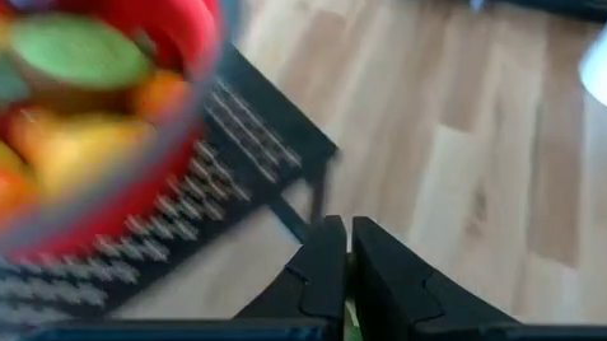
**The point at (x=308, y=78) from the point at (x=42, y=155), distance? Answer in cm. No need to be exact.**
Around 29 centimeters.

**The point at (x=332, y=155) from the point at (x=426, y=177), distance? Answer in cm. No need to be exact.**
Around 17 centimeters.

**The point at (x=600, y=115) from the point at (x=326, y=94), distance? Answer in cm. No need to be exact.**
Around 27 centimeters.

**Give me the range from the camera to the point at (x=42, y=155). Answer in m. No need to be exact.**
About 0.17 meters from the camera.

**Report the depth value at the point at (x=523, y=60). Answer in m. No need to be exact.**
0.44 meters from the camera.

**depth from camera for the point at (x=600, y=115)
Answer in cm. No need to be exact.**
Its depth is about 40 centimeters.

